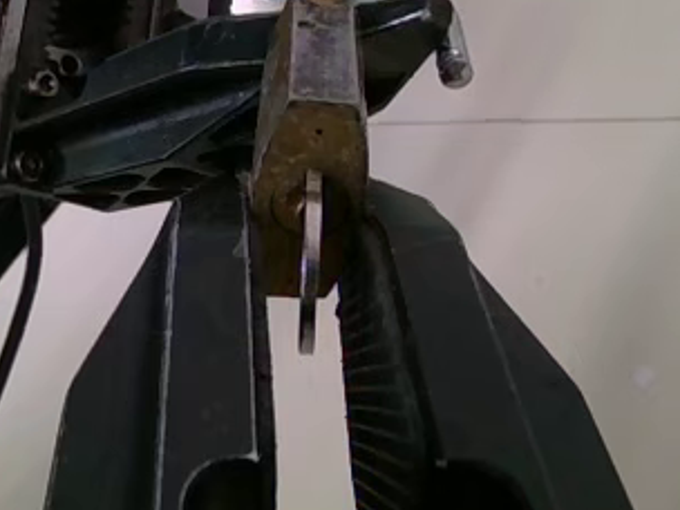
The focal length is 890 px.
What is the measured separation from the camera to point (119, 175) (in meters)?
0.131

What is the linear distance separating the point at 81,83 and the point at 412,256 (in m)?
0.083

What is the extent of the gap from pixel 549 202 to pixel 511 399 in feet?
0.864

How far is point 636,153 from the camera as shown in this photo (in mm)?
309

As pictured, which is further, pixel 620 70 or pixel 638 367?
pixel 620 70

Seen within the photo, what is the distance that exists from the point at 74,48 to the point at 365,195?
0.257 ft

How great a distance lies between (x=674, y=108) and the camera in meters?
0.311

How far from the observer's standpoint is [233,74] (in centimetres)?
11.0

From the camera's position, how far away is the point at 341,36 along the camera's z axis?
9.3cm

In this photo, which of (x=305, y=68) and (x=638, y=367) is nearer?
(x=305, y=68)

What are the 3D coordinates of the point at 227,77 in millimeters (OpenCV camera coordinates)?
(-15, -23, 112)

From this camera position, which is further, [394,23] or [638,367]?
[638,367]

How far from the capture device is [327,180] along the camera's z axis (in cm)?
8.7

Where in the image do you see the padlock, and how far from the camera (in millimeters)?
(309,139), 85 millimeters

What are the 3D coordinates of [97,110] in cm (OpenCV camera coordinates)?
(-3.7, -2.2, 13.0)

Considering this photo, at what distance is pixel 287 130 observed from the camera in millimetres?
84

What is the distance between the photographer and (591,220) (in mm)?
306
